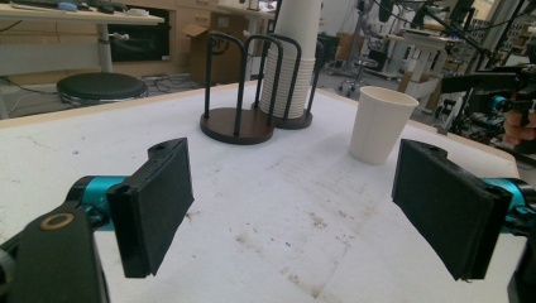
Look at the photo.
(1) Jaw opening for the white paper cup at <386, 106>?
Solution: 5.7 centimetres
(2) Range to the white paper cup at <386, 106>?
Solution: 32.7 centimetres
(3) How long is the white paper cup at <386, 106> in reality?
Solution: 10.7 centimetres
